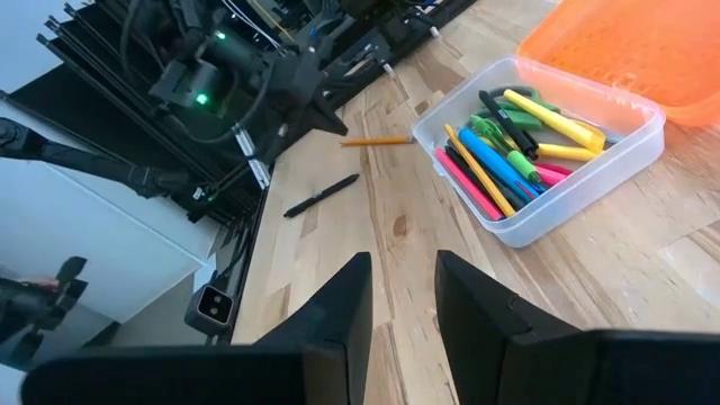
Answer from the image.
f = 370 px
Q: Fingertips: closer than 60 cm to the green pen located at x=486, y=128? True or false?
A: true
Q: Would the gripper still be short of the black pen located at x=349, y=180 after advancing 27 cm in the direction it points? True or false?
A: true
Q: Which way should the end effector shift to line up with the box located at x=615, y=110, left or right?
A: Right, judging by the image.
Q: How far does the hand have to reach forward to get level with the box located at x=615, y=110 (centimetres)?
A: About 17.5 cm, forward only.
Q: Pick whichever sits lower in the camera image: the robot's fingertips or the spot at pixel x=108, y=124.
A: In the camera image, the robot's fingertips appear lower than the spot at pixel x=108, y=124.
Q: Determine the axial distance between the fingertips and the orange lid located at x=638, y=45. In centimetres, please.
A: Looks like 24.6 cm.
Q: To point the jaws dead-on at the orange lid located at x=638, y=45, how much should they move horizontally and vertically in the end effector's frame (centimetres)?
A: Move 22.3 cm to the right and 7.4 cm up.
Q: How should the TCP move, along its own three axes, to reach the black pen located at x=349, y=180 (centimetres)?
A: The TCP reaches the black pen located at x=349, y=180 after a tool-frame translation of 3.7 cm to the left, 9.2 cm down and 38.6 cm forward.
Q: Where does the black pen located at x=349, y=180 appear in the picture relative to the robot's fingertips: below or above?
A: In the picture, the black pen located at x=349, y=180 is above the robot's fingertips.
